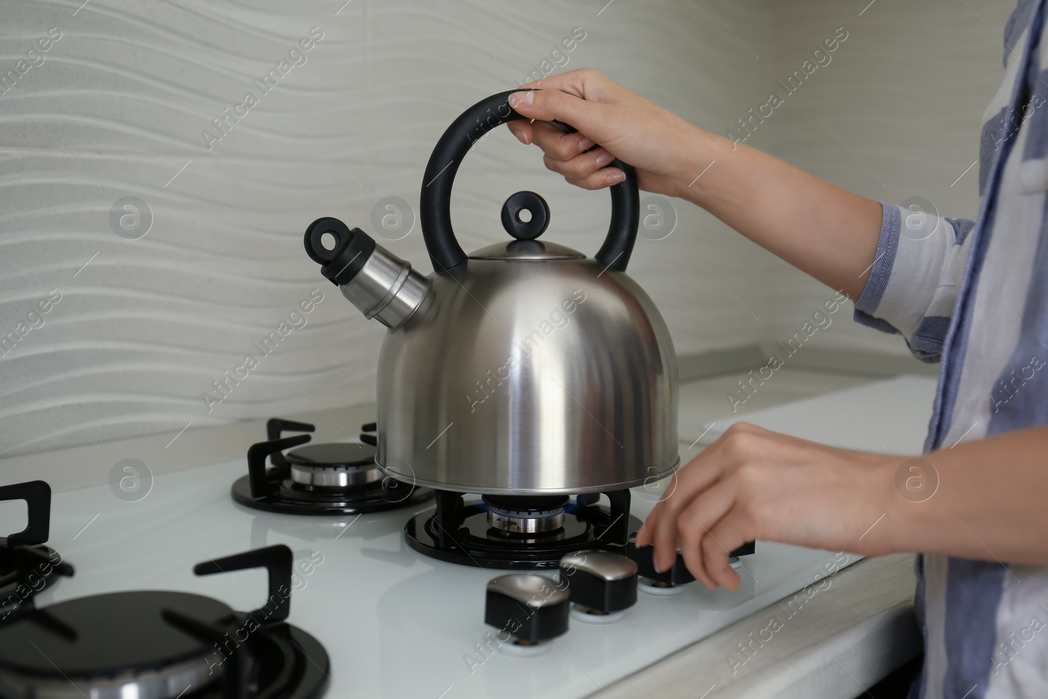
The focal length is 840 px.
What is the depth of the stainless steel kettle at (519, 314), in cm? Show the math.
Endpoints: (502, 91), (502, 494)
Actual span ≈ 29.3 cm
Span in the image = 494 - 91 = 403 px
Depth = focal length × actual span / span in the image = 840 × 29.3 / 403 = 61.1 cm
